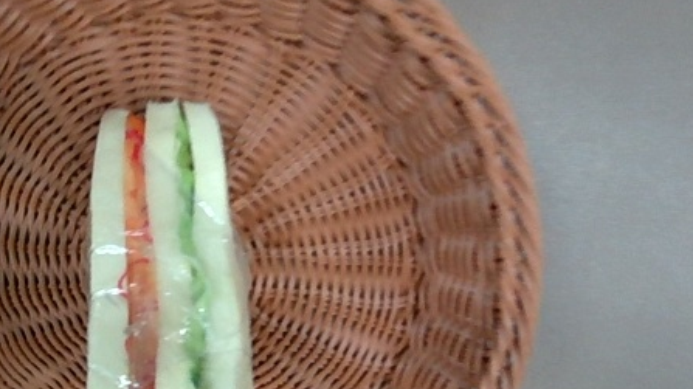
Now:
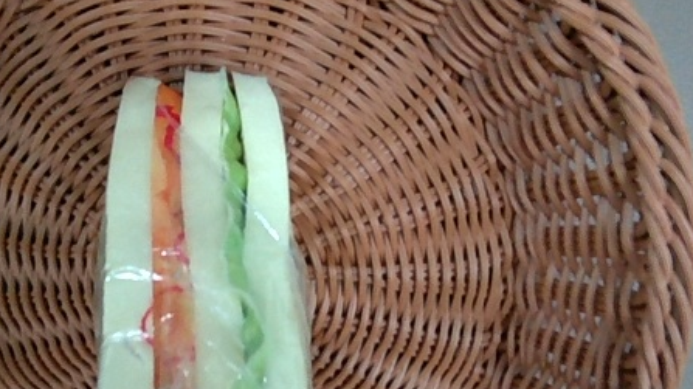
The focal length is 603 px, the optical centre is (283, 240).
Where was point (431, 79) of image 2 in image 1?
[339, 98]
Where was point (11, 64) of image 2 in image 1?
[15, 105]
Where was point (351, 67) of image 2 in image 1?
[276, 92]
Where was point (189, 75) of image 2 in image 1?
[150, 106]
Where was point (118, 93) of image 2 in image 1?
[97, 123]
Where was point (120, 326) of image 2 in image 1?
[103, 286]
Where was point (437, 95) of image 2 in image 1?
[345, 110]
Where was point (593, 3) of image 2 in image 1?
[438, 37]
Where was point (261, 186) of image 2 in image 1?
[205, 184]
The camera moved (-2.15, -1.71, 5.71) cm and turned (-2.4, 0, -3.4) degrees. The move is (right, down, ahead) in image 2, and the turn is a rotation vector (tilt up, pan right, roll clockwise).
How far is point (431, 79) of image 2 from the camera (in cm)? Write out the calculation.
Same point in image 1: (339, 98)
Lens distortion: small
With the camera's turn undone = (339, 98) rotated by (2.4, 0, 3.4) degrees = (349, 75)
Disparity in x = 349 - 431 = -82 px
Pixels from centre = 349 - 283 = 66 px
Depth = (focal length × move right - pixels from centre × move ahead) / disparity = (603 × (-2.15) - 66 × 5.71) / (-82) = (-1296.45 - 376.86) / (-82) = -1673.31 / (-82) = 20.4 cm
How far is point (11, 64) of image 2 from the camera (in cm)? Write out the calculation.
Same point in image 1: (15, 105)
Lens distortion: small
With the camera's turn undone = (15, 105) rotated by (2.4, 0, 3.4) degrees = (21, 62)
Disparity in x = 21 - 11 = 10 px
Pixels from centre = 21 - 283 = -262 px
Depth = (focal length × move right - pixels from centre × move ahead) / disparity = (603 × (-2.15) - (-262) × 5.71) / 10 = (-1296.45 - (-1496.02)) / 10 = 199.57 / 10 = 20.0 cm
